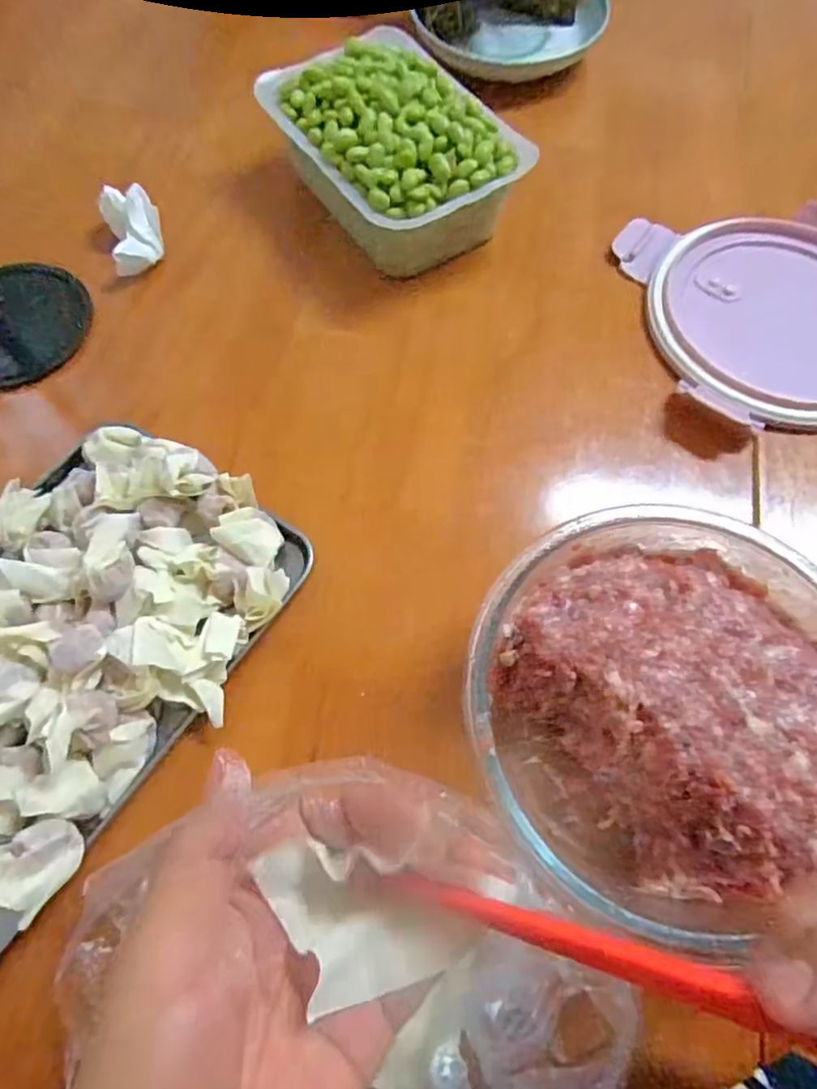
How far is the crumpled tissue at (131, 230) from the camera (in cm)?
40.2
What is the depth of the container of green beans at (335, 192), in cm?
40.1
